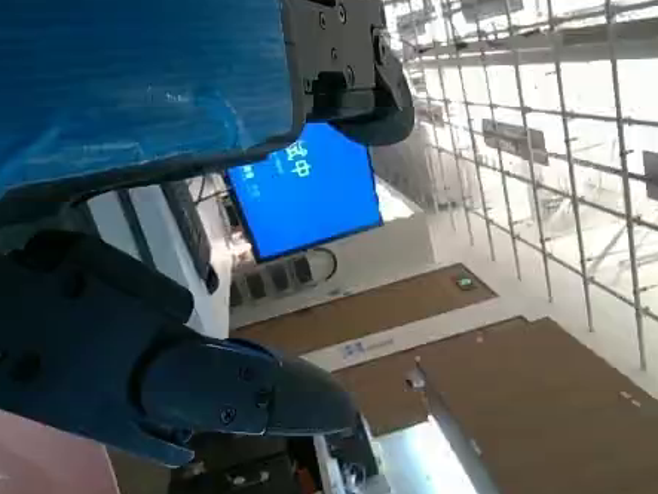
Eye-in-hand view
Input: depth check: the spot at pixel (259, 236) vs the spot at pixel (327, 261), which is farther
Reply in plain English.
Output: The spot at pixel (327, 261) lies farther out.
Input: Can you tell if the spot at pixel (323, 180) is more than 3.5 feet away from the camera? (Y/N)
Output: Y.
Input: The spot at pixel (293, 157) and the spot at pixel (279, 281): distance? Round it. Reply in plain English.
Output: That's roughly 11 feet.
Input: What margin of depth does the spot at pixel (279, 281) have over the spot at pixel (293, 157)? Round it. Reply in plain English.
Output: 11 feet, approximately.
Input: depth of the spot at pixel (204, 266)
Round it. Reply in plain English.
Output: Depth: 4 feet.
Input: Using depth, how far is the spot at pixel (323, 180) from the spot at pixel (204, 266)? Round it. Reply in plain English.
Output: ~1 foot
